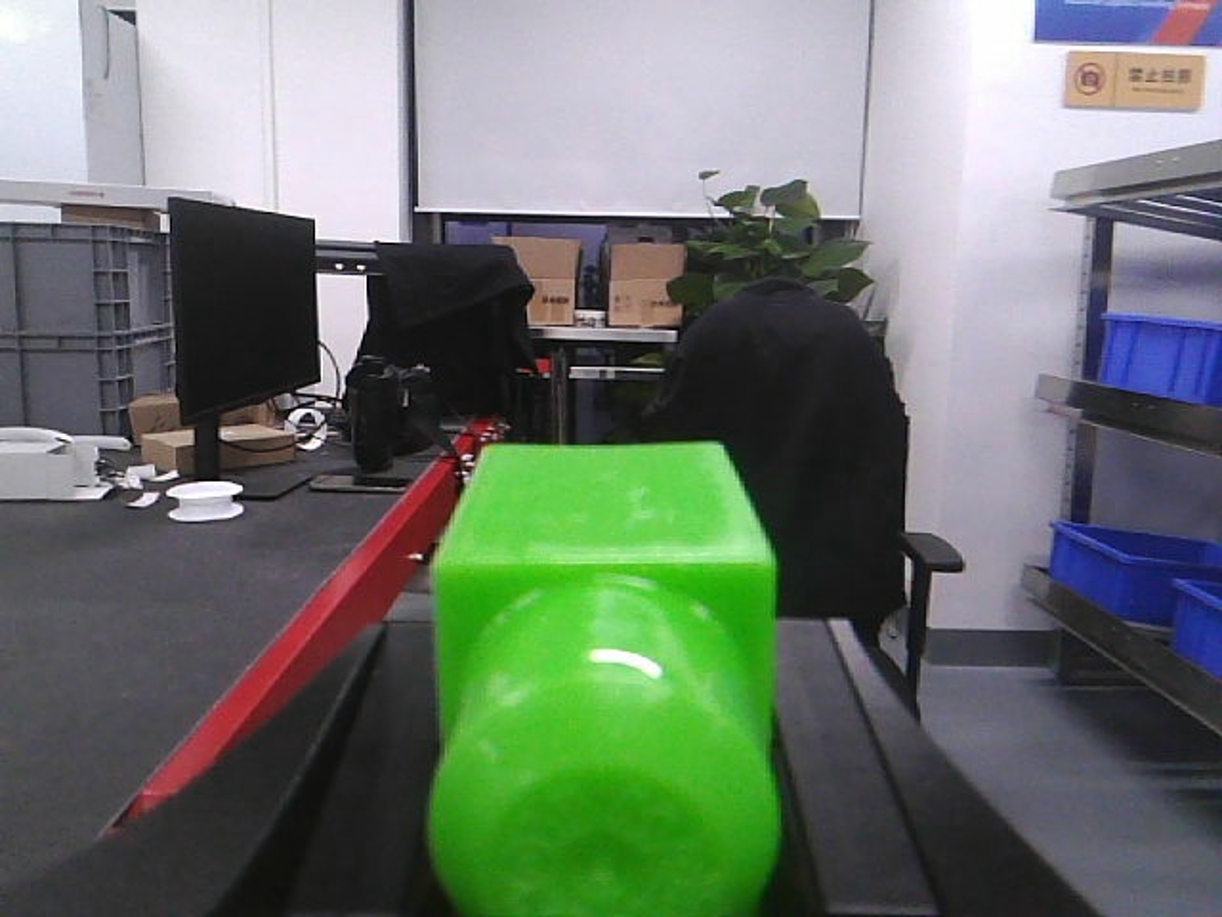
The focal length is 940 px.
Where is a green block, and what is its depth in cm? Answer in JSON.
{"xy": [602, 556], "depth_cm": 8.6}
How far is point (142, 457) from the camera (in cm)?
176.6
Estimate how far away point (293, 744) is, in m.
0.087
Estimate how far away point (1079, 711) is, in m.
2.540
